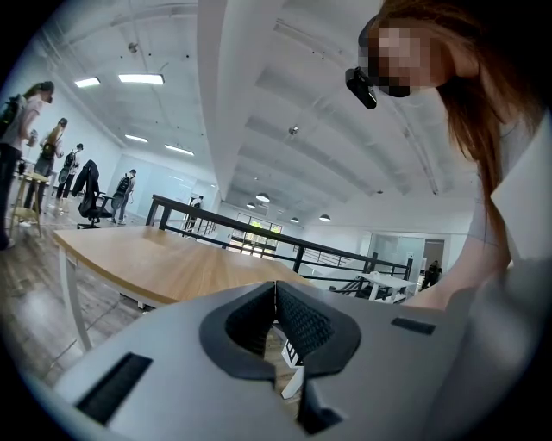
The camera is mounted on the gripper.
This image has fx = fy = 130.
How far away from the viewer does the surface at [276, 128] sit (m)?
3.278 metres
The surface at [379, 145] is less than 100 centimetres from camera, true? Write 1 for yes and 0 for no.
0
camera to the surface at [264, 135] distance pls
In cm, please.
360.1 centimetres
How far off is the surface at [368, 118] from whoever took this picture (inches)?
78.7 inches
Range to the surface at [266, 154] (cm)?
465.3 centimetres
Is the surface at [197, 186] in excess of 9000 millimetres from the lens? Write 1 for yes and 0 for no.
0
